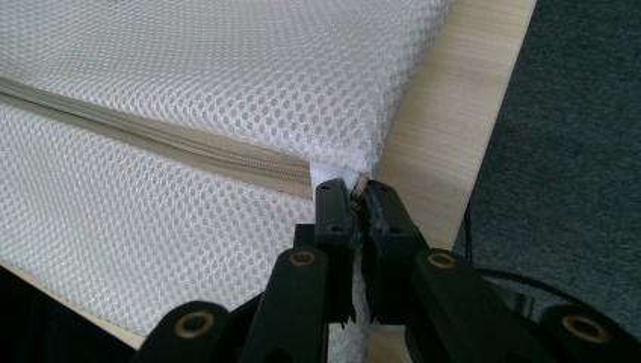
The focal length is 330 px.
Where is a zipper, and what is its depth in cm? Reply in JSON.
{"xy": [230, 158], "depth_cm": 14.7}
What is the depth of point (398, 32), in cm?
12.2
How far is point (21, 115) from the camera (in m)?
0.192
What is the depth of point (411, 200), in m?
0.154
